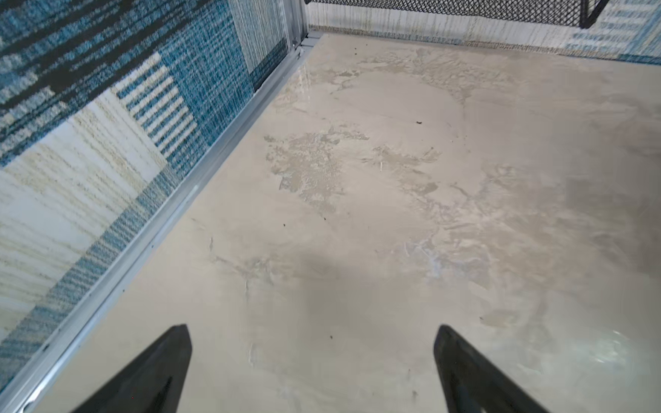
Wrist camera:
Q1. Tell me if point (x=569, y=257) is nearer to the camera than 40 cm.
A1. Yes.

Q2. Which one is closer to the lens, point (x=134, y=109) or point (x=458, y=54), in this image?
A2. Point (x=134, y=109).

Q3. How much distance lies between point (x=458, y=54) and point (x=385, y=202), point to point?
A3. 28.7 cm.

Q4. Estimate the distance that separates point (x=72, y=63) and point (x=569, y=257).
A4. 46.7 cm.

Q5. i need the depth for point (x=385, y=202)
A5. 26.6 cm.

Q6. How far from the camera would you say point (x=11, y=226) is?
A6. 20.4 cm.

Q7. Please tell me the depth of point (x=72, y=270) as seen from the camera.
A7. 25.9 cm.

